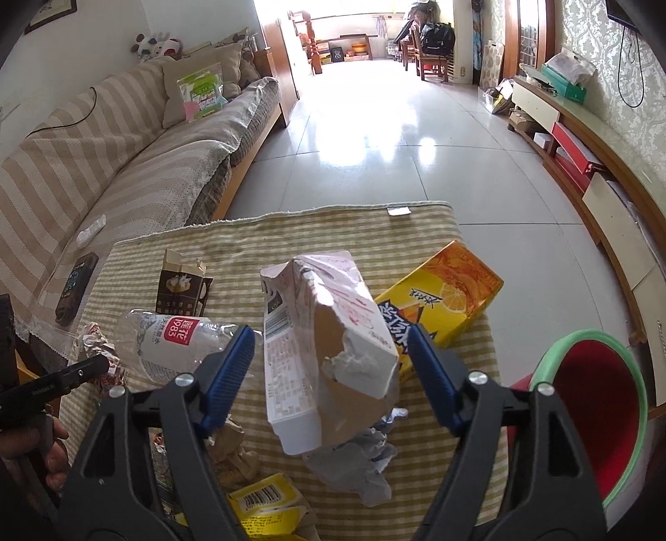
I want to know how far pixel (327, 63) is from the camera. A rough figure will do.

About 317 centimetres

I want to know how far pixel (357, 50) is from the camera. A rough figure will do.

About 306 centimetres

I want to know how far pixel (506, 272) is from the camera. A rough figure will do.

About 68 centimetres

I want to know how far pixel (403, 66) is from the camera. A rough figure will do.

About 256 centimetres

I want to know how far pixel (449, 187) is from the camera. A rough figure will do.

About 95 centimetres

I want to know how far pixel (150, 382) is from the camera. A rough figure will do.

About 19 centimetres

